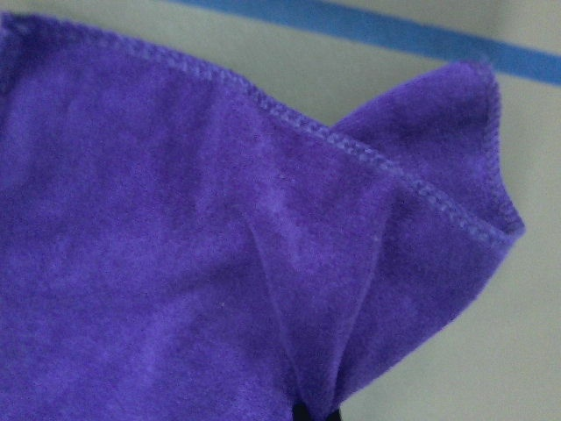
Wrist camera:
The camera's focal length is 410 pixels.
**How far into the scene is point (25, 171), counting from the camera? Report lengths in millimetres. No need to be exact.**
~134 mm

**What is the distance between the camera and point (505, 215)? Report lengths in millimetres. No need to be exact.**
~150 mm

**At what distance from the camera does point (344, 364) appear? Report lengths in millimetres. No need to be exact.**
~148 mm

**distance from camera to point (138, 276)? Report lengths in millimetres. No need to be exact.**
~142 mm

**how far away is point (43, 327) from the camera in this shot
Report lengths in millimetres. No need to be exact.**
~140 mm

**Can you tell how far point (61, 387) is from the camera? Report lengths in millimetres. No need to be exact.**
~143 mm

